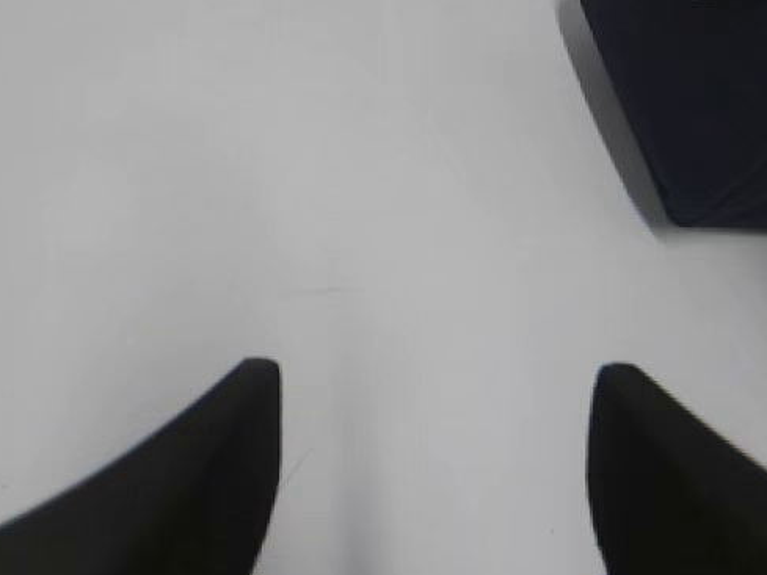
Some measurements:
Input: How far from the camera would you say the bag at (758, 13) is? No need to be exact.
Output: 0.39 m.
Input: How far should you strafe to line up with the bag at (758, 13)? No need to be exact.
Output: Right 0.16 m.
